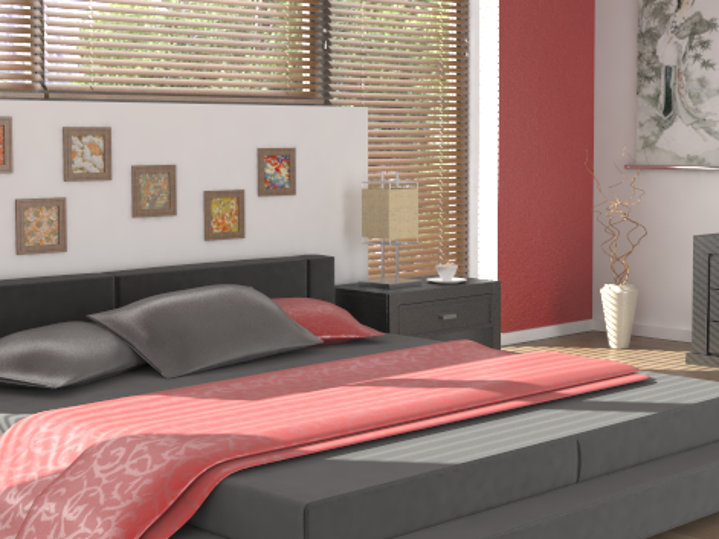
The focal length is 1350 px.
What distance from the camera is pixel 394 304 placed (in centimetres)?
561

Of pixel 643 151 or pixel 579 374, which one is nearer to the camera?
pixel 579 374

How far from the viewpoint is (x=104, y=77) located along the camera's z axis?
5434mm

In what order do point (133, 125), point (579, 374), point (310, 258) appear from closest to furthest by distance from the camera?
1. point (579, 374)
2. point (133, 125)
3. point (310, 258)

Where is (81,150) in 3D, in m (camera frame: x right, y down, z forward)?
(-1.03, -0.44, 5.05)

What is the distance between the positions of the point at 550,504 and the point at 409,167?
140 inches

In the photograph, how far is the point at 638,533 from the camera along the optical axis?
342 cm

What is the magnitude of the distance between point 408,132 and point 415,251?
593 mm

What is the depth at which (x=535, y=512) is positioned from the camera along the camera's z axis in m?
3.21

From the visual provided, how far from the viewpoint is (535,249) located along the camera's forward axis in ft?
23.2

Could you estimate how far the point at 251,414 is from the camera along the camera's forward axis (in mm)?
3512

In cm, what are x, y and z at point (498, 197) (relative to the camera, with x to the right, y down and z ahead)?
(71, -36, 683)

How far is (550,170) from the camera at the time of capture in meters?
7.10

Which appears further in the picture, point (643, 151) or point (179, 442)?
point (643, 151)

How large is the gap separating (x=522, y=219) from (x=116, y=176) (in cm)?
253

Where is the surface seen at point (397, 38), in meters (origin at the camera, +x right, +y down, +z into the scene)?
(0.19, -1.12, 6.51)

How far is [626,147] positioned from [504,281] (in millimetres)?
1033

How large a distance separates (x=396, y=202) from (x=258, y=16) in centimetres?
106

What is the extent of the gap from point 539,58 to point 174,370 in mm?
3353

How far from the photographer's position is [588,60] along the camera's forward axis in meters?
7.26

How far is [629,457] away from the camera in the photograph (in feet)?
11.9

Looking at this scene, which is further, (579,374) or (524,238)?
(524,238)

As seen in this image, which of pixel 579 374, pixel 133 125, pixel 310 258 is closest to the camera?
pixel 579 374
